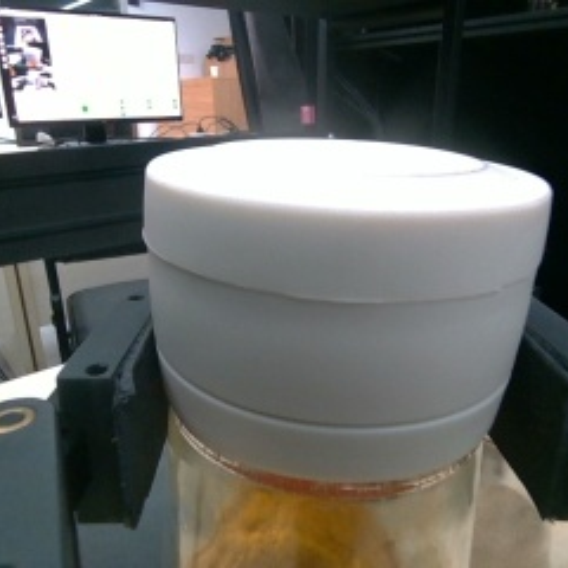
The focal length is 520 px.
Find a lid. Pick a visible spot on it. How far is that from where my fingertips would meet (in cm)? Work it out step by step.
Where the fingertips would meet: at (316, 319), depth ≈ 11.4 cm
Lid: at (346, 273), depth ≈ 6.0 cm
Forward = object depth - fingertip depth = 6.0 - 11.4 = -5.4 cm
Right of the fingertips ≈ -0.1 cm
Down from the fingertips ≈ -0.9 cm
Straight-line distance = √(forward² + right² + down²) = √((-5.4)² + (-0.1)² + (-0.9)²) = 5.5 cm
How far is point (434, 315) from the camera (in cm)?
6.3
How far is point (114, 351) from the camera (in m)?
0.081
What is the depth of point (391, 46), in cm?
138.4
